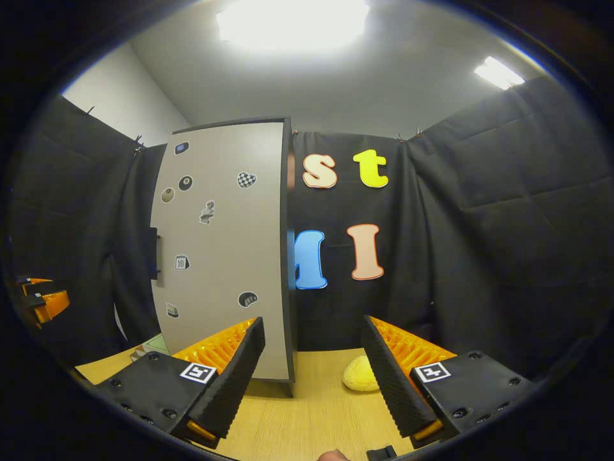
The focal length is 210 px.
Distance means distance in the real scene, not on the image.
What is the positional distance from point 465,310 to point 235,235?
903 millimetres

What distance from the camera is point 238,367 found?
8.1 cm

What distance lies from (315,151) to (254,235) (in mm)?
875

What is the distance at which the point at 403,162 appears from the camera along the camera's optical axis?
101.1 cm

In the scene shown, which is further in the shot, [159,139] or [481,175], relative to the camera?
[159,139]

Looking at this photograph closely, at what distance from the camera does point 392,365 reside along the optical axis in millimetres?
73

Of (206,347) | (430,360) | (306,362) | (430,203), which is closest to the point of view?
(430,360)

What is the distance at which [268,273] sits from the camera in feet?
1.296

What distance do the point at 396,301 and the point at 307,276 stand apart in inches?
17.89

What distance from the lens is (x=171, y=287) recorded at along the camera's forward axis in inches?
14.72

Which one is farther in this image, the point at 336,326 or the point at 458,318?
the point at 336,326

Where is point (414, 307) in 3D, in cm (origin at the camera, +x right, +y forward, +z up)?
(51.2, 80.9, -41.2)

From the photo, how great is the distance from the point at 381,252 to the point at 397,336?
0.881 metres

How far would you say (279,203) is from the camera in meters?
0.425

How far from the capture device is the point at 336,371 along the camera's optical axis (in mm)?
515

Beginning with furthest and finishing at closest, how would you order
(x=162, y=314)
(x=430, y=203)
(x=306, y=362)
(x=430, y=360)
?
(x=430, y=203) → (x=306, y=362) → (x=162, y=314) → (x=430, y=360)

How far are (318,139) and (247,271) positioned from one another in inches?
40.60

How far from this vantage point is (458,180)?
71.4 cm

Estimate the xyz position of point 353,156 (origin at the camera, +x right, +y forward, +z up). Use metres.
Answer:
(0.262, 1.075, 0.481)

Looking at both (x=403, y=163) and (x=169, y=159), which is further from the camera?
(x=403, y=163)

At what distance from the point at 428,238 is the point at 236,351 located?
97.7 cm

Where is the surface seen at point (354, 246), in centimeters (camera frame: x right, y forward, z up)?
(22.7, 95.0, -8.5)

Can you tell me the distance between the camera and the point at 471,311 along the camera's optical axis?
0.567 m
